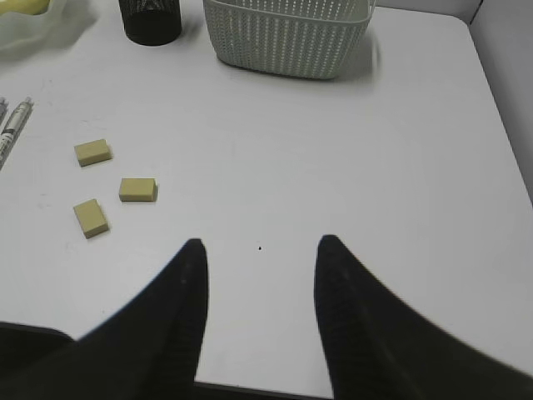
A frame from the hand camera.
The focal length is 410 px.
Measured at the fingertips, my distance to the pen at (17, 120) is 41.9 cm.
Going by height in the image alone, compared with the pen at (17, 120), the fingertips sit lower.
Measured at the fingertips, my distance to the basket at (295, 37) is 39.3 cm.
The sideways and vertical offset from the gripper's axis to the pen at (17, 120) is 25.3 cm to the left and 4.5 cm down.
